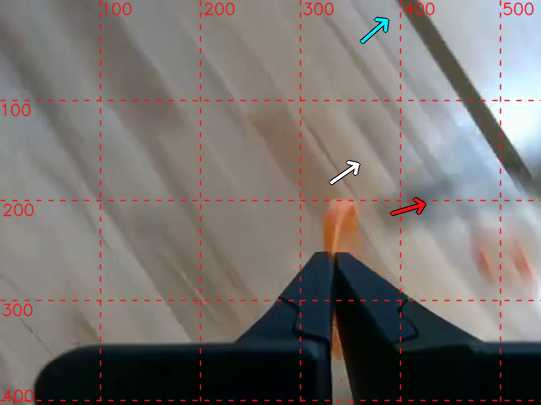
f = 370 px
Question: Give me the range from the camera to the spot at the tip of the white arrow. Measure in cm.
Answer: Roughly 34.0 centimetres.

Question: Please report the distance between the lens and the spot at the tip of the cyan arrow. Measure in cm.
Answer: Roughly 40.1 centimetres.

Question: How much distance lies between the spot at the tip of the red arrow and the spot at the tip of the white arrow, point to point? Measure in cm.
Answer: Roughly 8.1 centimetres.

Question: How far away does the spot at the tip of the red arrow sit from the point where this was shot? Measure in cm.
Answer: Roughly 35.2 centimetres.

